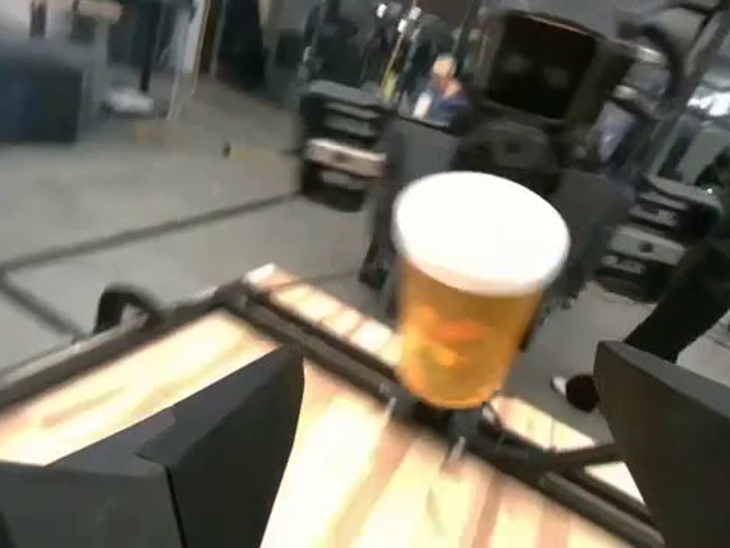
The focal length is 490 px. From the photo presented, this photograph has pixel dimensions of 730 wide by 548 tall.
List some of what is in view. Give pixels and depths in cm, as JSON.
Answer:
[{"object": "bottle", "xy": [472, 289], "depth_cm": 12.0}]

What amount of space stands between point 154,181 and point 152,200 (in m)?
0.33

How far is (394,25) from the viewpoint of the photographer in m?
4.30

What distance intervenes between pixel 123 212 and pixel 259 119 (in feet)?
9.84

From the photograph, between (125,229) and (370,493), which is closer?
(370,493)

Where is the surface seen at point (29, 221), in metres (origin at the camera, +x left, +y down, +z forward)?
(1.626, -0.254, 2.507)

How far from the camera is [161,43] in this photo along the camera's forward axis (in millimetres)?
4540

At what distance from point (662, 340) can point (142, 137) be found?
3.93 m

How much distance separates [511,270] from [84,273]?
8.270 feet

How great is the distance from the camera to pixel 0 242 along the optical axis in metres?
2.29

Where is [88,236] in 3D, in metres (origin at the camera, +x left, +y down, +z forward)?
(1.375, -0.186, 2.561)

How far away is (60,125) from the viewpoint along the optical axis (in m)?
3.32

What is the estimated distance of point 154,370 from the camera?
0.63 meters

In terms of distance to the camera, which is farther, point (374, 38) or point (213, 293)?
point (374, 38)

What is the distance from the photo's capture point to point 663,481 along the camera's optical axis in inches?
3.08

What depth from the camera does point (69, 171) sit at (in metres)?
3.14

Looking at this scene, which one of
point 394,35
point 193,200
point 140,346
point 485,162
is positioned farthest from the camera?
point 394,35

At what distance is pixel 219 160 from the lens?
4.21 m
